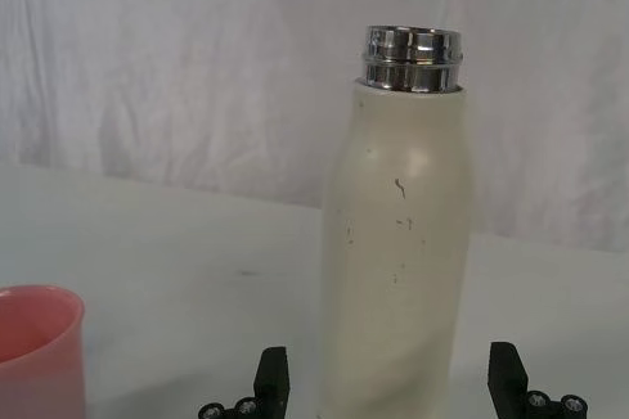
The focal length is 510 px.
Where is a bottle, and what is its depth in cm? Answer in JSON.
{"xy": [398, 192], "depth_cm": 19.2}
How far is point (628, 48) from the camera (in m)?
0.533
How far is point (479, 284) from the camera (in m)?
0.465
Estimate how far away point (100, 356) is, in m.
0.344
